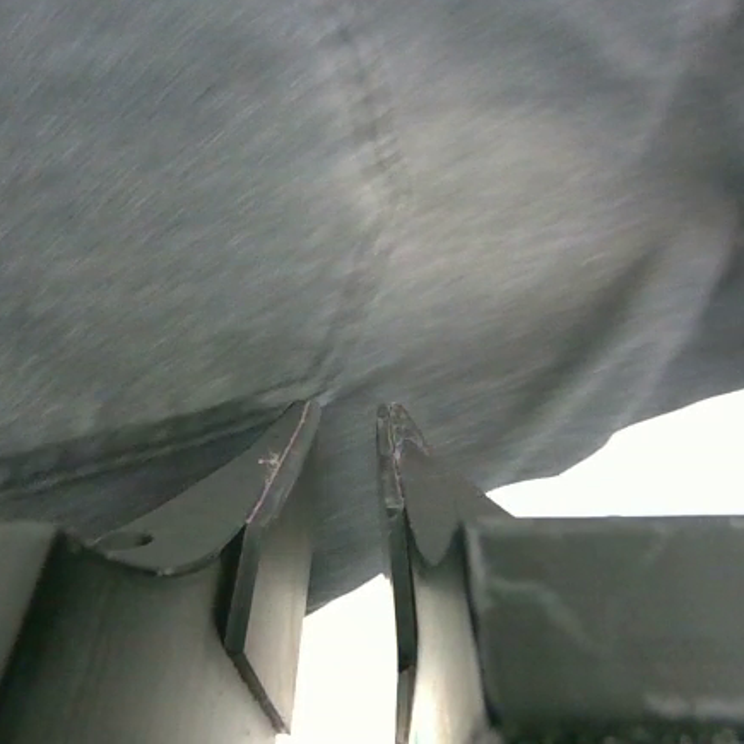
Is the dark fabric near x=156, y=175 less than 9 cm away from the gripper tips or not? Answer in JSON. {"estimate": true}
